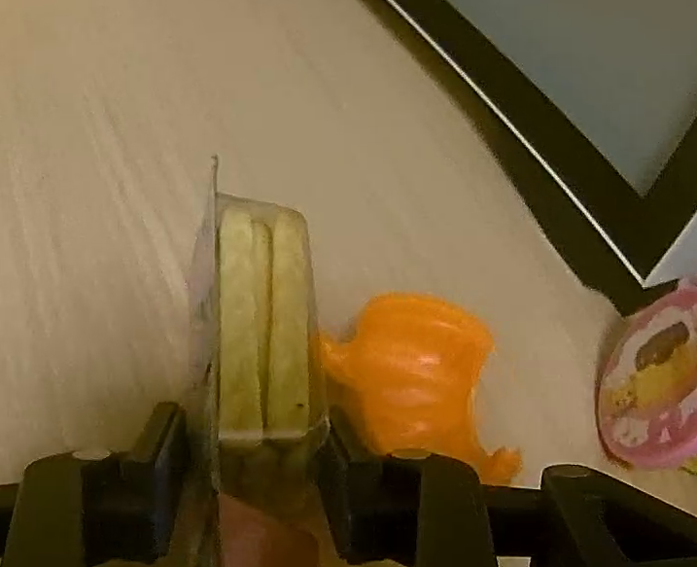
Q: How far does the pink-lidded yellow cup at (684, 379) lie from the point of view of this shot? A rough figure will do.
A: Approx. 0.19 m
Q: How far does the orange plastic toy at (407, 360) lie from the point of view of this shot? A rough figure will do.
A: Approx. 0.16 m
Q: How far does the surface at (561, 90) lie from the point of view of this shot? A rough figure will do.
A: Approx. 0.26 m
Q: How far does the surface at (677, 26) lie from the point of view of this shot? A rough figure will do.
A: Approx. 0.21 m
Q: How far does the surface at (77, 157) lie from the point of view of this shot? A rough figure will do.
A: Approx. 0.22 m
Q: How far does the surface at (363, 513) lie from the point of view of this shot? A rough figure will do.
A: Approx. 0.10 m
